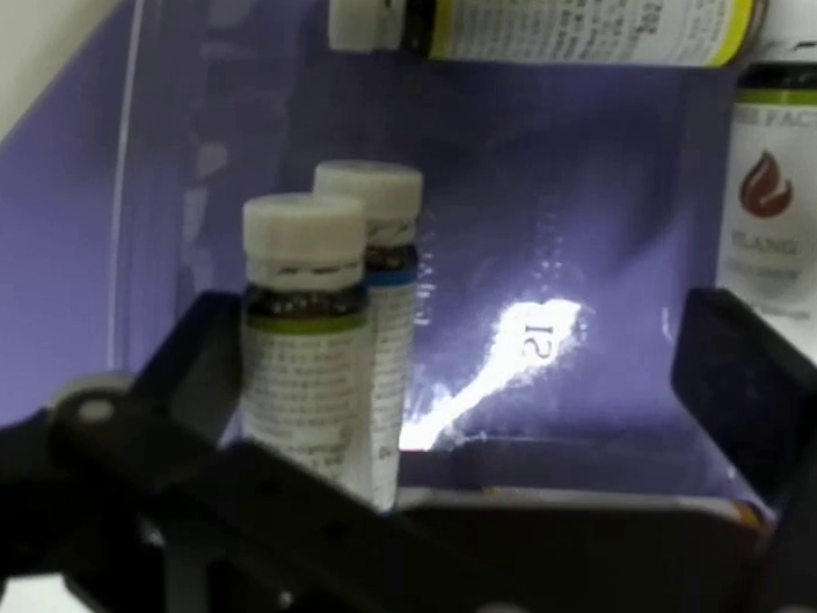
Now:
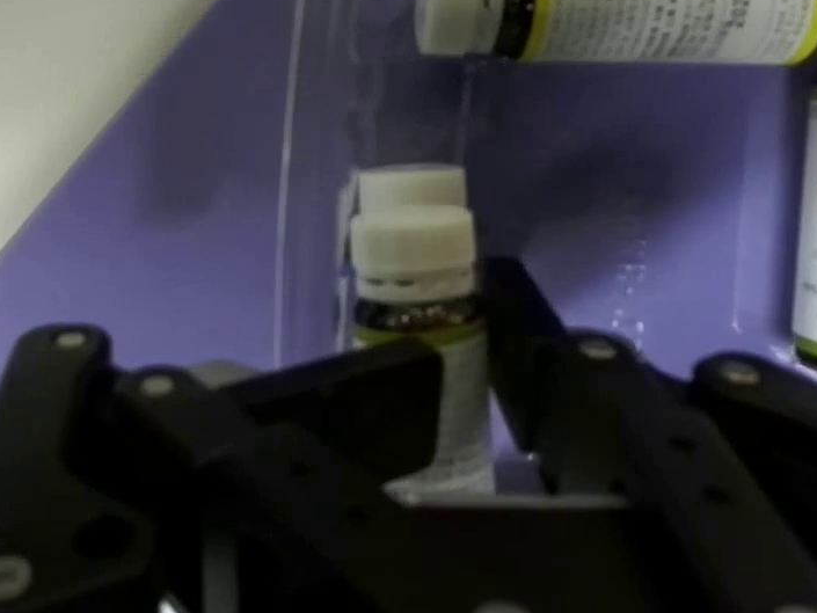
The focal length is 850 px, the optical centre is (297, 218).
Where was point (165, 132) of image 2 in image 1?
[86, 126]
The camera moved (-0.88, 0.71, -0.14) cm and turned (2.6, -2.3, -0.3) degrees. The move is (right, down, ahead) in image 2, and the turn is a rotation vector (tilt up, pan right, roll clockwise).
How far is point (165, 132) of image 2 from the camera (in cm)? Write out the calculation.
Same point in image 1: (86, 126)
Lens distortion: small
Without the rotation = (86, 126) rotated by (-2.6, 2.3, 0.3) degrees = (123, 165)
Disparity in x = 123 − 165 = -42 px
Pixels from centre = 123 − 297 = -174 px
Depth = (focal length × move right − pixels from centre × move ahead) / disparity = (850 × (-0.88) − (-174) × (-0.14)) / (-42) = (-748 − 24.36) / (-42) = -772.36 / (-42) = 18.4 cm
